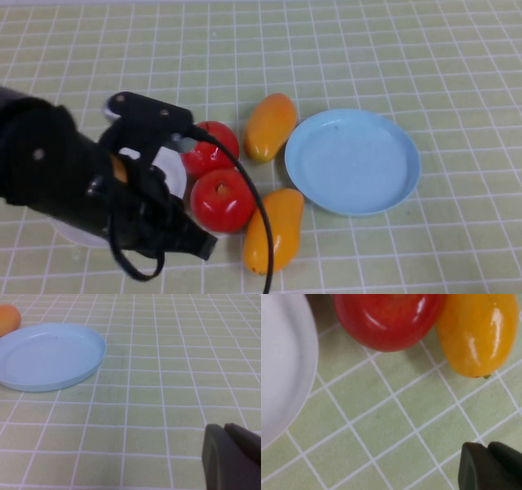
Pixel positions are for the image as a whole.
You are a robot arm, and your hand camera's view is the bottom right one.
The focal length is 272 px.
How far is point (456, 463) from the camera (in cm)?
25.2
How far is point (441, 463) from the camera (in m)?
0.251
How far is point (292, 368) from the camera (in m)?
0.234
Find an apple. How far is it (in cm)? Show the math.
Location: (386, 319)
Edge pixels: (340, 322), (434, 322)
Apparent size = 434 − 340 = 94 px
Physical size ≈ 6.9 cm
Distance from the camera = focal length × physical size ÷ apparent size = 272 × 6.9 ÷ 94 = 20.0 cm
